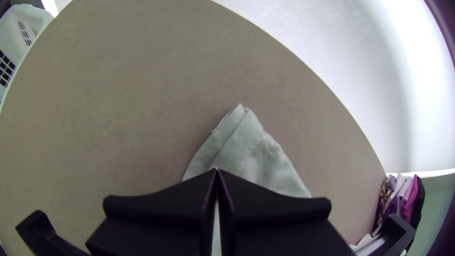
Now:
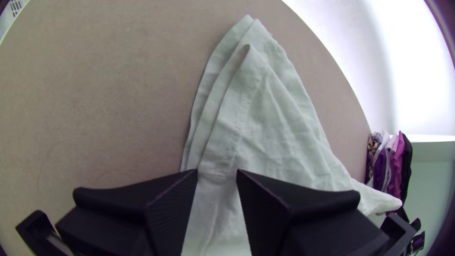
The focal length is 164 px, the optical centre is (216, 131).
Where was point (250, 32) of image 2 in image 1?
[236, 132]
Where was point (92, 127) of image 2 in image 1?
[88, 219]
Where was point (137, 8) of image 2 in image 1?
[114, 103]
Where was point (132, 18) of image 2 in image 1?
[109, 117]
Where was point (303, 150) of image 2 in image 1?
hidden
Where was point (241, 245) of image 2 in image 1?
out of view
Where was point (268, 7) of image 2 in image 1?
[274, 71]
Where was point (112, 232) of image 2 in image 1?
on the gripper
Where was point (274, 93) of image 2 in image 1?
hidden
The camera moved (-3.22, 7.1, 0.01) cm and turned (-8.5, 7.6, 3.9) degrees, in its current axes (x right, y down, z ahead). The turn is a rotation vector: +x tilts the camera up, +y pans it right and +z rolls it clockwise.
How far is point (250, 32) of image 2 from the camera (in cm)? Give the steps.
Match in image 1: (236, 132)
Lens distortion: too large to triangulate
Depth by eye ≈ 12.5 cm
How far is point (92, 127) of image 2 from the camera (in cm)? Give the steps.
Match in image 1: (88, 219)
Lens distortion: too large to triangulate
Depth by eye ≈ 8.6 cm
